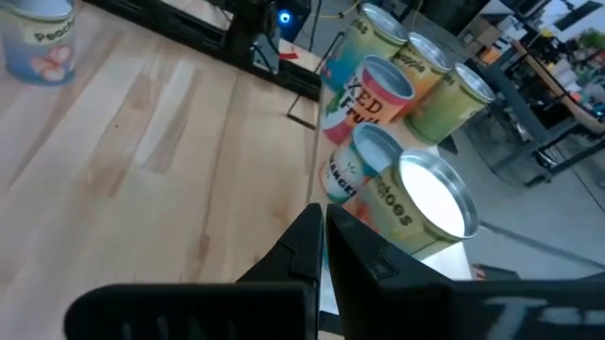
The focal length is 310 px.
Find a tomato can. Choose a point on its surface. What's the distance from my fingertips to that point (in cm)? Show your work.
Where the fingertips would meet: pixel (329, 223), depth: about 10.9 cm
Tomato can: pixel (414, 206), depth: about 18.0 cm
Ahead = object depth - fingertip depth = 18.0 - 10.9 = 7.1 cm
Right of the fingertips: about 5.6 cm
Down from the fingertips: about 0.2 cm
Distance = sqrt(ahead^2 + right^2 + down^2) = sqrt(7.1^2 + 5.6^2 + 0.2^2) = 9.0 cm
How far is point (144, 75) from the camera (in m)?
0.462
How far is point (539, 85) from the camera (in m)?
3.104
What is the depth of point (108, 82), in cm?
42.2
